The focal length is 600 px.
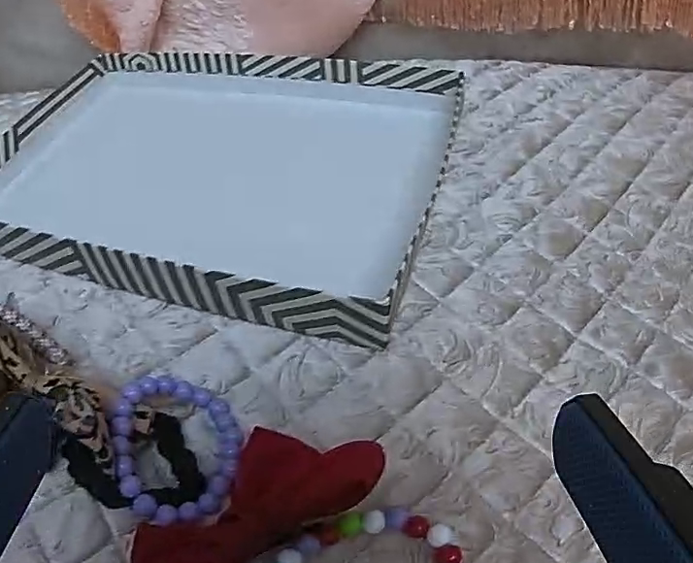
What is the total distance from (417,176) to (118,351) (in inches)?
8.46

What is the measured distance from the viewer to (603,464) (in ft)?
0.30

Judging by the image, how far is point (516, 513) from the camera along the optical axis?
227mm

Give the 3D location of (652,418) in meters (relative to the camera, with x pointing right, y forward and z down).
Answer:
(0.143, 0.249, 0.066)

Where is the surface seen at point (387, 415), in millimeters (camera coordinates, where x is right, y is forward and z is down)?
(19, 267, 61)

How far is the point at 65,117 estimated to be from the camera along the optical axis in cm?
46.2

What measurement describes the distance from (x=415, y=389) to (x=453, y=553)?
0.09 metres

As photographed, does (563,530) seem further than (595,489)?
Yes

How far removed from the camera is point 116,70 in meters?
0.50

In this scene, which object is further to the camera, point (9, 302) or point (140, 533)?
point (9, 302)

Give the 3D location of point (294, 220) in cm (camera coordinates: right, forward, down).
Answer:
(-3.1, 36.0, -3.7)

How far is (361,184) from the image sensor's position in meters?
0.38

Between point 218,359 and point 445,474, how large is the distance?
0.411 feet

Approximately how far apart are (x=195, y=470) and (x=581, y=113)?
373 mm

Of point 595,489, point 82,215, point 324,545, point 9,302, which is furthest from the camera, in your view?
point 82,215

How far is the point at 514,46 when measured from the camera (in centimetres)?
49.1

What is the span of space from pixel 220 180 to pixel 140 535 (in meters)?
0.25

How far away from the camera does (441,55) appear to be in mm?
503

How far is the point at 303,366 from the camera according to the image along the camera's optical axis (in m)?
0.29

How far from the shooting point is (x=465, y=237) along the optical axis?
1.136 ft

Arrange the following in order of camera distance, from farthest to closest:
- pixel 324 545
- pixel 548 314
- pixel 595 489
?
pixel 548 314 > pixel 324 545 > pixel 595 489

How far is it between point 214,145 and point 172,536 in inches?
11.50
